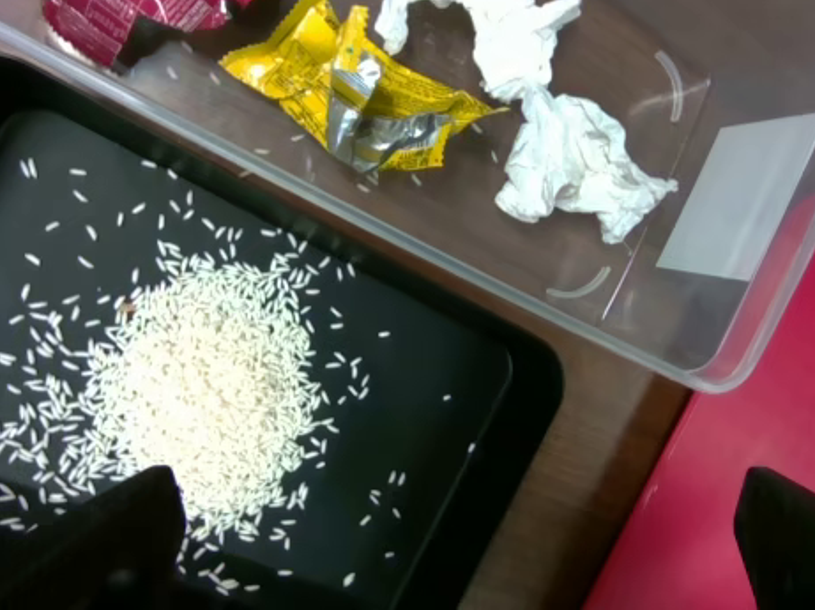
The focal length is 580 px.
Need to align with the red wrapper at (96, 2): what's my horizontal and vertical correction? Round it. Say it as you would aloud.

Left: fourteen centimetres / up: eight centimetres

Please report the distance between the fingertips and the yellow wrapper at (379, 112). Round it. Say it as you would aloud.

Nineteen centimetres

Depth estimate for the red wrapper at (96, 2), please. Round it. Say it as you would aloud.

Twenty-one centimetres

